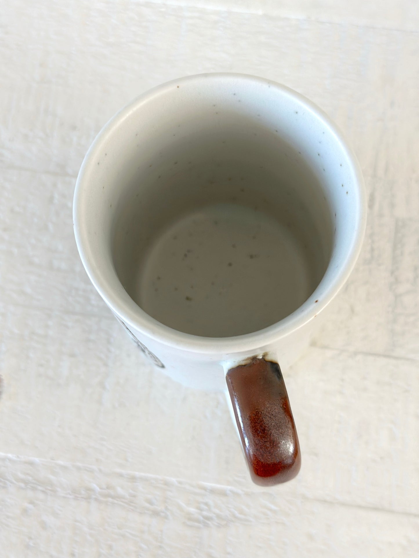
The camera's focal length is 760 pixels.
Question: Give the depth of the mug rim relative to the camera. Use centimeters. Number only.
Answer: 19.7

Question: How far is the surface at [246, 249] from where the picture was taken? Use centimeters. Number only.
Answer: 28.1

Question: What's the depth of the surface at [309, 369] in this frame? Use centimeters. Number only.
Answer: 27.9

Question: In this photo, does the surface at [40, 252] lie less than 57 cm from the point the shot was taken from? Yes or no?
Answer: yes

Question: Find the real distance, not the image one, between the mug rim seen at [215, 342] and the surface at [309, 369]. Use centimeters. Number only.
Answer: 9.1

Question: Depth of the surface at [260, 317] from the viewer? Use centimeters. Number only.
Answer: 26.9

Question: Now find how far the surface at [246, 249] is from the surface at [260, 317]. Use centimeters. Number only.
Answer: 2.8

